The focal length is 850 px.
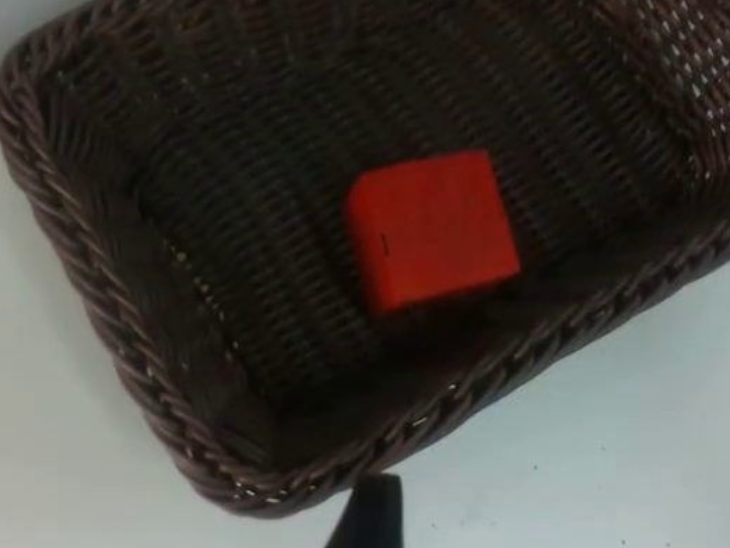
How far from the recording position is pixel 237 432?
0.293 meters

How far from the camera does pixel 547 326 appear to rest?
30.8cm

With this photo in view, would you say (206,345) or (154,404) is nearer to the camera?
(154,404)

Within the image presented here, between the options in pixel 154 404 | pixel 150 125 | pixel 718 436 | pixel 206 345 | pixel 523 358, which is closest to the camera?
pixel 154 404

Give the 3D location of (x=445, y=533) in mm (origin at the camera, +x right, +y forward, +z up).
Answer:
(33, 354, -108)

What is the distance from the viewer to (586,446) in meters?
0.370

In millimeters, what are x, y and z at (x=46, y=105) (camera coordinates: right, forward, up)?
(-111, 305, 59)

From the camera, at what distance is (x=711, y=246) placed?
32.4 centimetres

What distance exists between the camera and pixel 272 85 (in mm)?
373

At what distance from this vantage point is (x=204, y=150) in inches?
14.34

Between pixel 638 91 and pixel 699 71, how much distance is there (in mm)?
29

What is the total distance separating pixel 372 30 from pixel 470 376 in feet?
0.557

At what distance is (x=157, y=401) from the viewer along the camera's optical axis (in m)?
0.283

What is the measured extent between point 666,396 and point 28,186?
27.5 centimetres

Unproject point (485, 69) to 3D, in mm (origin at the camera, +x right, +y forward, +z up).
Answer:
(55, 390, 92)

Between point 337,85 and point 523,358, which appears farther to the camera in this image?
point 337,85

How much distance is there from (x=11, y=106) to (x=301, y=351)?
0.139 m

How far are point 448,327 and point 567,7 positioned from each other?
16.1cm

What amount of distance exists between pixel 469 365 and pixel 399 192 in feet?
0.222

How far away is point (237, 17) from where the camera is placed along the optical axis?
1.096 ft

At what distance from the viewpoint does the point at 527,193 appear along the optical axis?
0.379 meters

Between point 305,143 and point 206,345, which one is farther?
point 305,143

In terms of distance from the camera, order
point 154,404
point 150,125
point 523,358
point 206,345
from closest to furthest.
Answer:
point 154,404 < point 523,358 < point 206,345 < point 150,125
